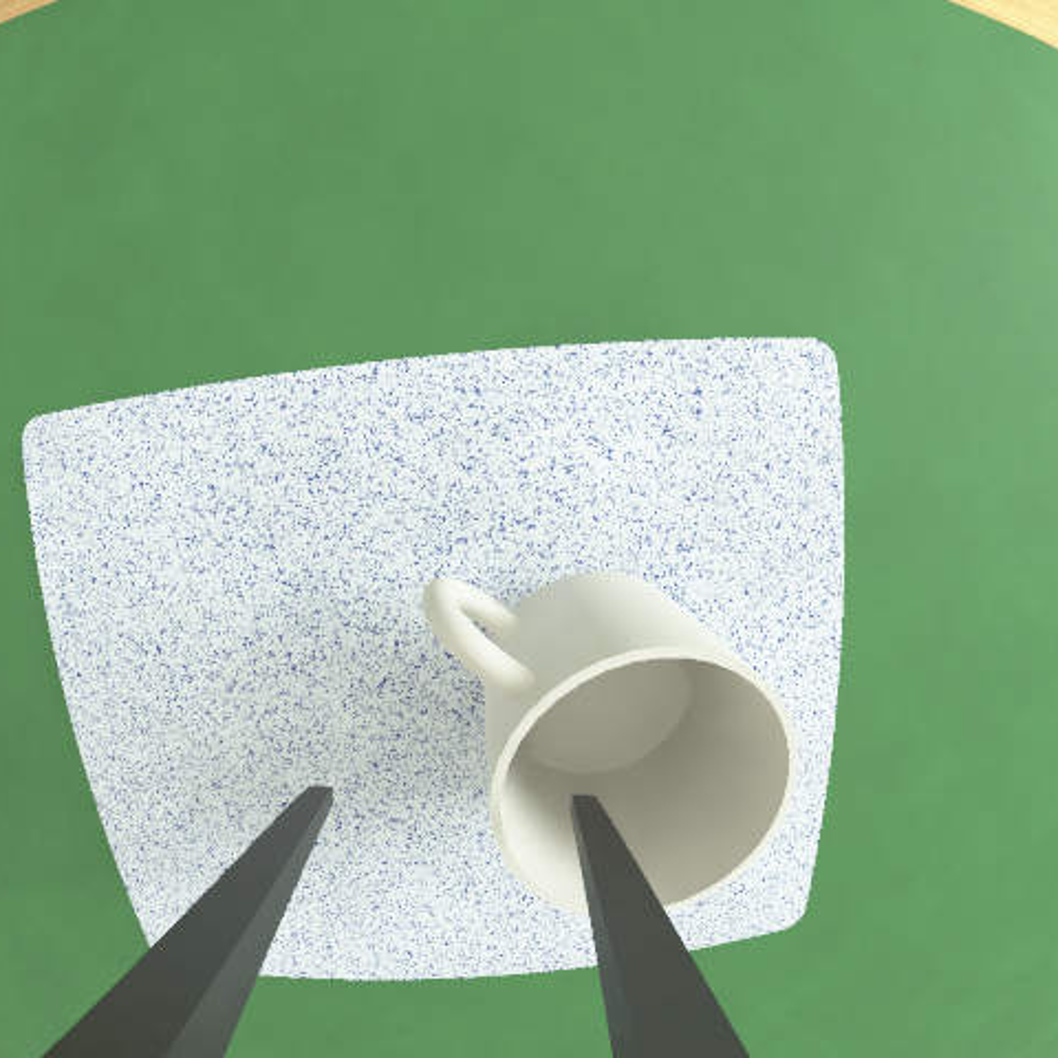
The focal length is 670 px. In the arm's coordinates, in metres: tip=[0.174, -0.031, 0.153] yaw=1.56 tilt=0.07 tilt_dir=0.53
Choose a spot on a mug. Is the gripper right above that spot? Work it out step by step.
Mug: pixel (620, 732)
Spot straight below the gripper: (457, 676)
Offset right in the picture ≈ 0.067 m
Offset up in the picture ≈ -0.024 m
Picture right, in the arm's axes = (cos(yaw), sin(yaw)) = (cos(1.56), sin(1.56)) = (0.011, 1.000)
Picture up, in the arm's axes = (-sin(yaw), cos(yaw)) = (-1.000, 0.011)
Move = offset right * picture right + offset up * picture up = 0.067 * (0.011, 1.000) + (-0.024) * (-1.000, 0.011) = (0.025, 0.067) m
Target = tip + move = (0.174, -0.031) + (0.025, 0.067) = (0.199, 0.036) m
Distance to move = sqrt(0.025^2 + 0.067^2) = 0.072 m
Lined up (within 0.02 m)? 0.072 >= 0.02, so no
